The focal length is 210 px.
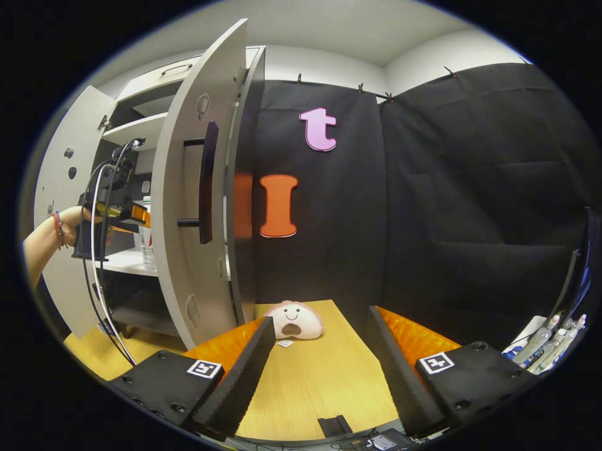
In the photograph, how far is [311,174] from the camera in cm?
89.3

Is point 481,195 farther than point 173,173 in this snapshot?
Yes

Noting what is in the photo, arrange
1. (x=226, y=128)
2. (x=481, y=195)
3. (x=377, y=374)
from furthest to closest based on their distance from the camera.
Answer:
(x=481, y=195)
(x=377, y=374)
(x=226, y=128)

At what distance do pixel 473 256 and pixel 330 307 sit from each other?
2.316 feet

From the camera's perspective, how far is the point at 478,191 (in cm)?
56.0

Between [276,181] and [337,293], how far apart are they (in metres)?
0.68

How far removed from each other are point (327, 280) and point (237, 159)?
749 millimetres

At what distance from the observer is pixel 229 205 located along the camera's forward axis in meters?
0.39

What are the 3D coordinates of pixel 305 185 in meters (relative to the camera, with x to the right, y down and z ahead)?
(0.017, -0.205, 0.891)

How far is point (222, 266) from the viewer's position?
37.9 cm

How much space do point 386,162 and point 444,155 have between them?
1.114 feet

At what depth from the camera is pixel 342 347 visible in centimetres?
55.3

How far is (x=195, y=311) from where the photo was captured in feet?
0.67

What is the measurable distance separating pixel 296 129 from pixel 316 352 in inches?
41.79

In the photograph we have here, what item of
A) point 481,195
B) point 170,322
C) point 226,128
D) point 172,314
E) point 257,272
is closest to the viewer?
point 172,314

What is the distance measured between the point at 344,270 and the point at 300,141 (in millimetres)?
741

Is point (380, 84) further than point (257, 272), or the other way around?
point (380, 84)

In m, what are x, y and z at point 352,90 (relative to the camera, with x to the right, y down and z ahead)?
(0.289, -0.928, 0.913)

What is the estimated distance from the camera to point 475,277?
0.56 metres

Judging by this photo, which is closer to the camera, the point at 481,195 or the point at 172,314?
the point at 172,314

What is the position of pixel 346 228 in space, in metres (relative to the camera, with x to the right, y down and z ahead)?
(0.215, 0.018, 0.931)

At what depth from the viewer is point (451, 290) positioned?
2.145 ft

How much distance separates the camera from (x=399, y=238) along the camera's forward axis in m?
0.91
